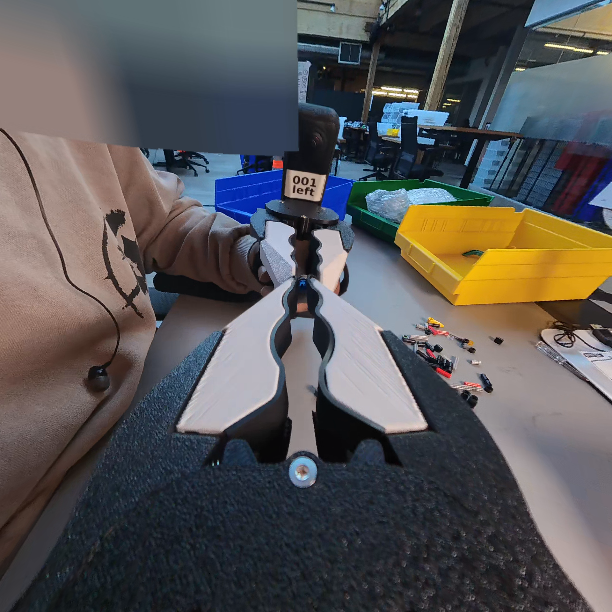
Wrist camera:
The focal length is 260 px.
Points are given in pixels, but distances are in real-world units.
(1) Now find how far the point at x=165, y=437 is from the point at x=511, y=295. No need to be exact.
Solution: 51 cm
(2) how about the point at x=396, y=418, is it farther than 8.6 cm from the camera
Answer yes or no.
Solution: no
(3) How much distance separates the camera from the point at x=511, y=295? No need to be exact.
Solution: 41 cm
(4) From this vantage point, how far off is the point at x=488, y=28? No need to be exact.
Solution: 491 cm
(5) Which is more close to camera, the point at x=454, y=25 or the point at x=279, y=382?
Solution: the point at x=279, y=382
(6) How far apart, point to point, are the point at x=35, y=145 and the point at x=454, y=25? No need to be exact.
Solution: 617 cm
